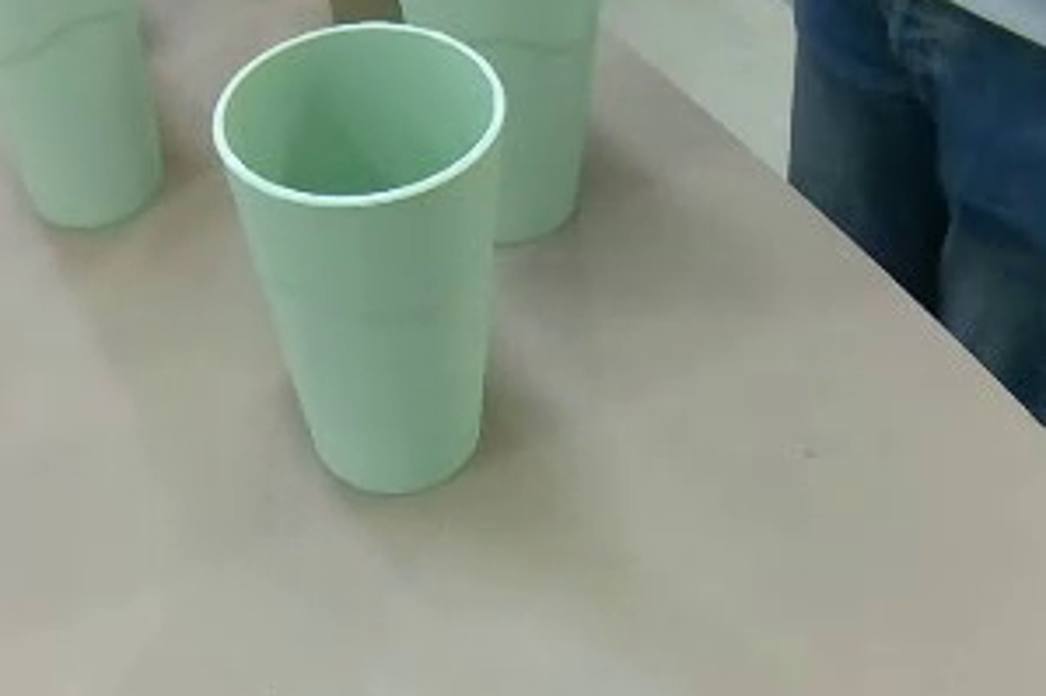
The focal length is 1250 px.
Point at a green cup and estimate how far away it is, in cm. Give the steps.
Position in the image: (355, 134)
Endpoints: (253, 258), (491, 258)
Span in the image = 491 − 253 = 238 px
Physical span ≈ 7.5 cm
Depth = focal length × physical span ÷ span in the image = 1250 × 7.5 ÷ 238 = 39.4 cm
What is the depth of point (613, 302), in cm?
52.8
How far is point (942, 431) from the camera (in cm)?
47.1
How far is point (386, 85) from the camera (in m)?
0.41
